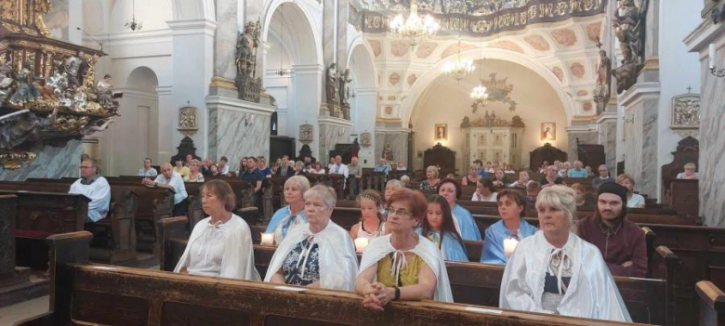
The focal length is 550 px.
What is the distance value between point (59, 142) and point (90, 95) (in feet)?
3.30

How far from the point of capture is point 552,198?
3.00 metres

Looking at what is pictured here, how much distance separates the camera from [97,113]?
9.88m

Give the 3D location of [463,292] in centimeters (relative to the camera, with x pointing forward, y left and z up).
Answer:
(367, -67, -86)

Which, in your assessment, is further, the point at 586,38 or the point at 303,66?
the point at 586,38

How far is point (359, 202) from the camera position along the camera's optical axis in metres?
5.15

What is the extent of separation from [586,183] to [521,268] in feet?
32.7

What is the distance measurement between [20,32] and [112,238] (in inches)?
167

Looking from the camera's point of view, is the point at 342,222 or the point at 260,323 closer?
the point at 260,323

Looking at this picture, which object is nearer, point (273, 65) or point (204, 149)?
point (204, 149)

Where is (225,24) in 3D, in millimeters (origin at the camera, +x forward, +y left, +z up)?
(14180, 3523, 3559)

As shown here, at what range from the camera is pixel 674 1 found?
962 centimetres

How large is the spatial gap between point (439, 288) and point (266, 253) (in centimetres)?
193

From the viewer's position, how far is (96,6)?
1697cm

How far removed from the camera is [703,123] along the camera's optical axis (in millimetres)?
6090

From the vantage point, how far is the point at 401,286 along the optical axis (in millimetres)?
2748

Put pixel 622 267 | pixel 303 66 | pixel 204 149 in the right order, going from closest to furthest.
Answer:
pixel 622 267
pixel 204 149
pixel 303 66

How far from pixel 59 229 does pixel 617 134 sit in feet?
46.7

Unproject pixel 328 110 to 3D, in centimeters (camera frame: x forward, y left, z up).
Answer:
(2003, 123, 192)

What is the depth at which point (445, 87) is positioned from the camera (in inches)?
1233

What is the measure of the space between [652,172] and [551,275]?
8.38m

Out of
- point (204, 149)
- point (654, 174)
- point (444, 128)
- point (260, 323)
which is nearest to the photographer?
point (260, 323)

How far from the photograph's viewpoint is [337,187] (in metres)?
13.8
